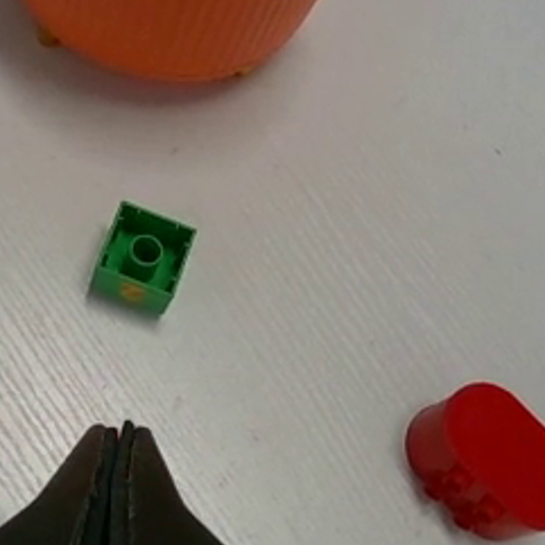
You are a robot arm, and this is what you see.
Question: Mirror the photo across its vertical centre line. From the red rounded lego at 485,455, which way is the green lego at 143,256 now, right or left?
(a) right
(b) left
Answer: (a) right

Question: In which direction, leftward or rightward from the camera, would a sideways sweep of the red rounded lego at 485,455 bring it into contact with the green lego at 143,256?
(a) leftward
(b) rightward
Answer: (a) leftward

